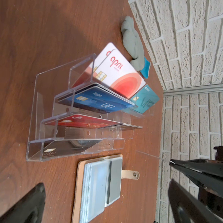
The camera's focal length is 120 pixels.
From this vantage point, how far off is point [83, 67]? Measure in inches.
Roughly 4.5 inches from the viewpoint.
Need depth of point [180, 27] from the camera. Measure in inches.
I'd estimate 18.5 inches.
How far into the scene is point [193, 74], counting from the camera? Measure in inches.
I'd say 27.4 inches.
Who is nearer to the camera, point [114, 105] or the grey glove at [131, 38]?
Point [114, 105] is closer.
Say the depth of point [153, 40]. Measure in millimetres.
Maybe 533 millimetres.
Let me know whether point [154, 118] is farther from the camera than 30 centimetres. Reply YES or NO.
YES
